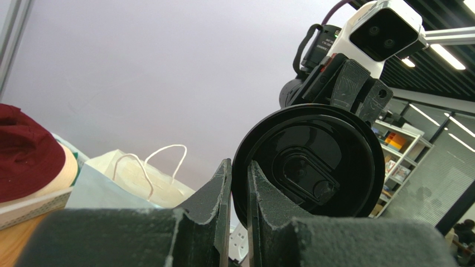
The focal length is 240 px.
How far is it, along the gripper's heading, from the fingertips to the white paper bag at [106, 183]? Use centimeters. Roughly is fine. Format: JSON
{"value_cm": 13}
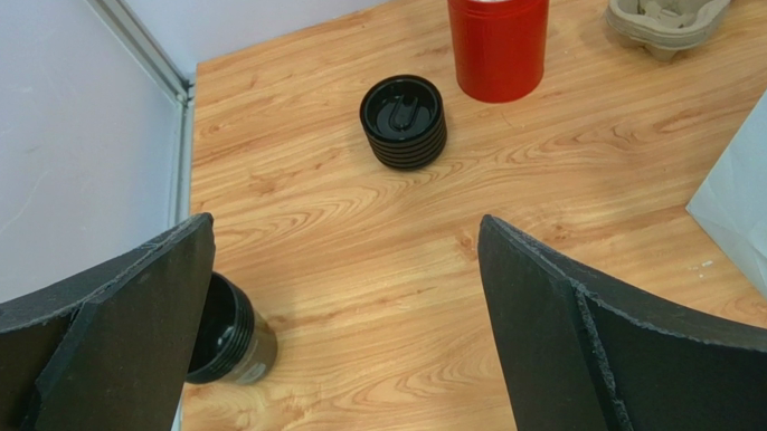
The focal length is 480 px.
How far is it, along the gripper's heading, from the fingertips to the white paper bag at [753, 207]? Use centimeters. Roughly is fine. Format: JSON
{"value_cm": 13}
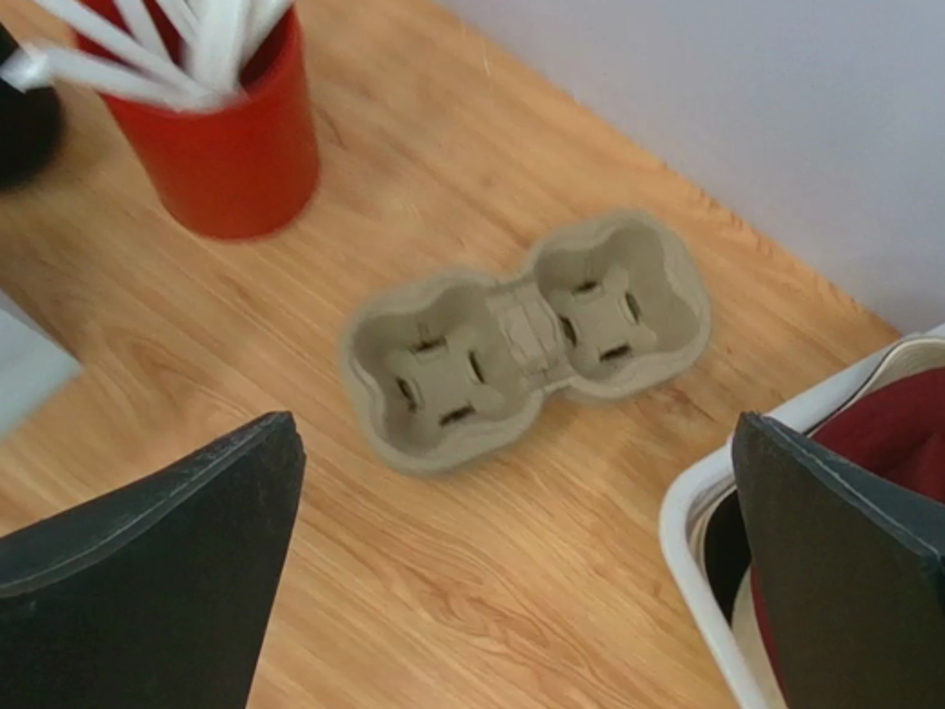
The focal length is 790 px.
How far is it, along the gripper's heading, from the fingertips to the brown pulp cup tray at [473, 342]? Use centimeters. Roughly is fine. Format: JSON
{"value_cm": 22}
